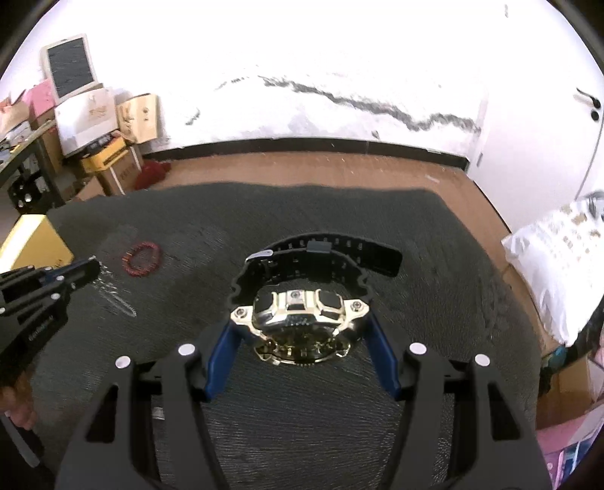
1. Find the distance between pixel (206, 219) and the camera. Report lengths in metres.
Roughly 0.322 metres
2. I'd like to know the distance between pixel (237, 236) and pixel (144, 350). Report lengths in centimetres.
Roughly 18.7 centimetres
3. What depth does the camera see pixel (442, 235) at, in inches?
Roughly 11.7 inches
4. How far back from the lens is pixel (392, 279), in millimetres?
Roughly 248 millimetres
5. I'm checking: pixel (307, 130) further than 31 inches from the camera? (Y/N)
Y
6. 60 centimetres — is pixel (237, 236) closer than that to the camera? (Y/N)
Y
